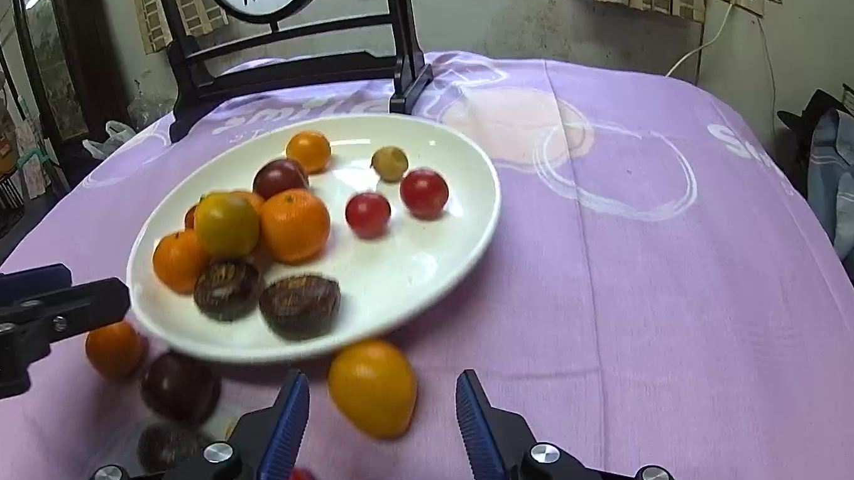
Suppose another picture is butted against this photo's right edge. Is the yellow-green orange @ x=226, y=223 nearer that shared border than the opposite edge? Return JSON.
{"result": "no"}
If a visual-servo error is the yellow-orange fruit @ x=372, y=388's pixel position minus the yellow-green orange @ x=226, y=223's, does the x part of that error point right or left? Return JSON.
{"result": "right"}
